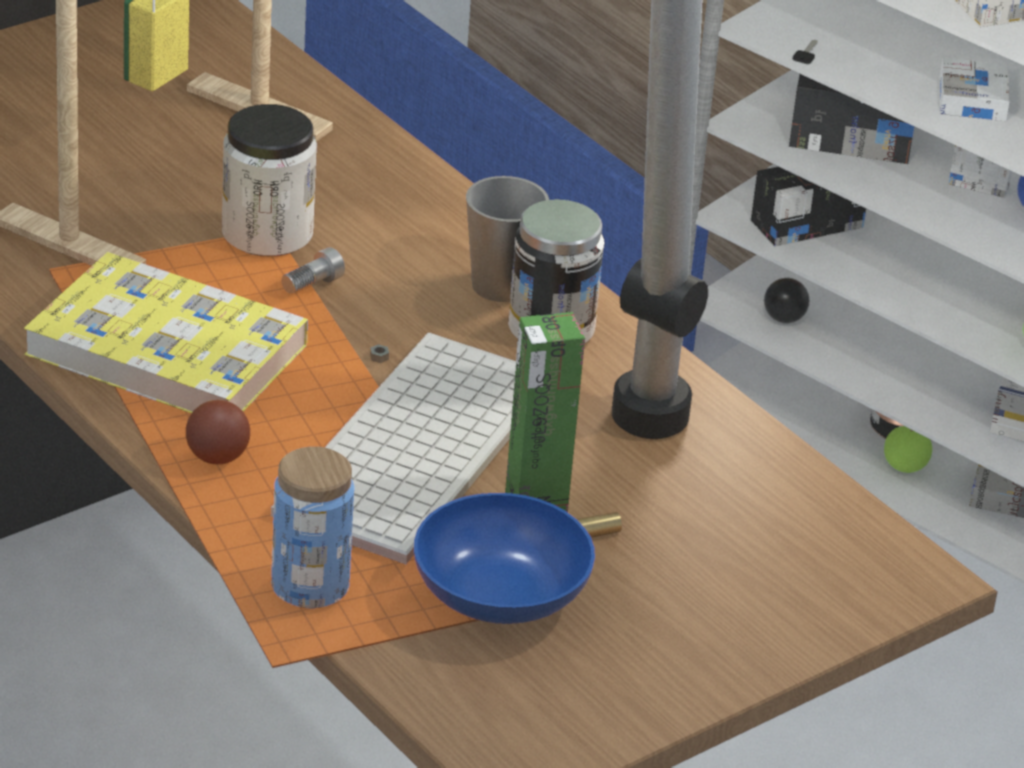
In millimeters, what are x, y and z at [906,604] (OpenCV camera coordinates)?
(335, 187, 2798)

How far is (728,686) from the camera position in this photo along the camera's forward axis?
2.70 metres

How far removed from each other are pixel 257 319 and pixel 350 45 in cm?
167.7

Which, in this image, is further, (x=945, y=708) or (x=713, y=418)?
(x=945, y=708)

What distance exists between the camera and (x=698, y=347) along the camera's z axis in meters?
4.27

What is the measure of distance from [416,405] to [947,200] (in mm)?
1102

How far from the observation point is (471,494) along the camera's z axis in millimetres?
2880

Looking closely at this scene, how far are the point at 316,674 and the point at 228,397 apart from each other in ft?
2.77

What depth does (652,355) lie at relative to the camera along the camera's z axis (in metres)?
2.92

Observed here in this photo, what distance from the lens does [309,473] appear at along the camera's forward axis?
2.68m

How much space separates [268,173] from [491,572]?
1.690ft

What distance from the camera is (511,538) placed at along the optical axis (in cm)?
280.7

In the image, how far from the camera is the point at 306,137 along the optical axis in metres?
3.10

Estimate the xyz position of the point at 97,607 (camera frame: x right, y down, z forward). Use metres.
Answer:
(-0.473, 0.255, 3.768)

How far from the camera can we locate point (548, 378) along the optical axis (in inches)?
108.88

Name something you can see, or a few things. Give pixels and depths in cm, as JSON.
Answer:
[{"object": "keyboard", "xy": [424, 440], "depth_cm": 290.5}, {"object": "jar", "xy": [557, 263], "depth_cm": 299.8}]

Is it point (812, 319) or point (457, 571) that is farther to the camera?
point (812, 319)

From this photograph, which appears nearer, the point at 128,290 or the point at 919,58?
the point at 128,290
